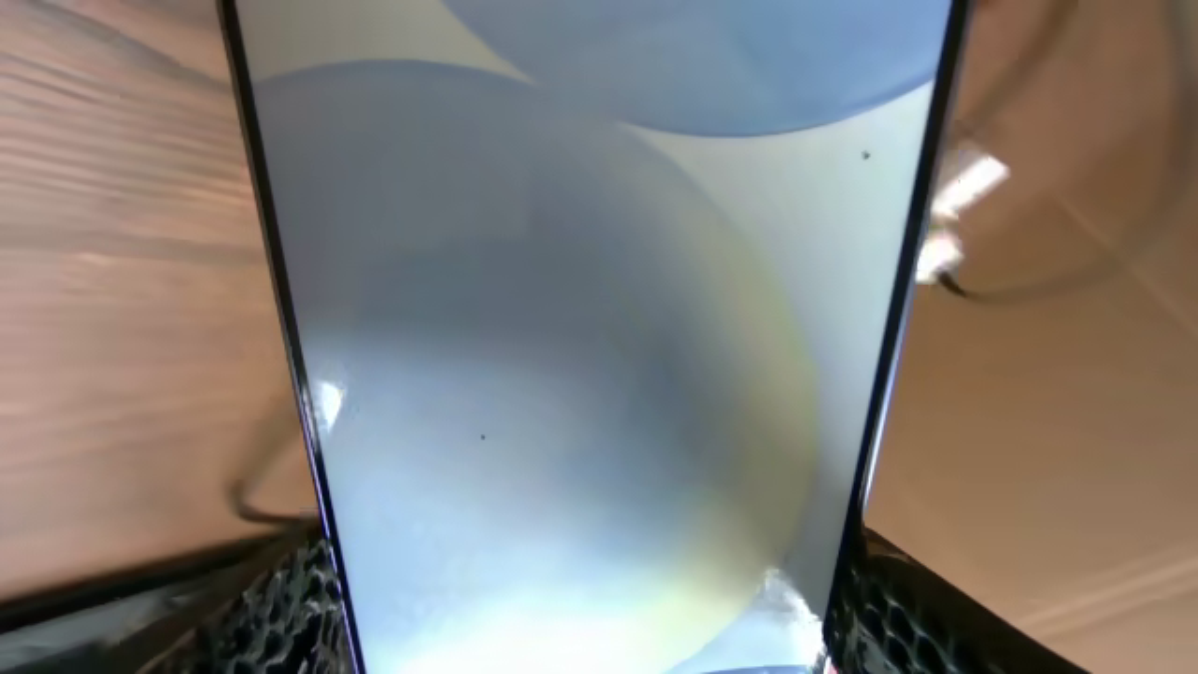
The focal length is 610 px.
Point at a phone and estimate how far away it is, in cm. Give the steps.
Location: (581, 319)
Edge pixels: (287, 337), (901, 337)
Apparent span = 901 - 287 = 614 px
True span ≈ 7.8 cm
Distance = focal length * true span / apparent span = 610 * 7.8 / 614 = 7.7 cm
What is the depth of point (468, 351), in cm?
7.8
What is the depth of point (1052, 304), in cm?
75.9
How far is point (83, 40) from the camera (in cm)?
13.3
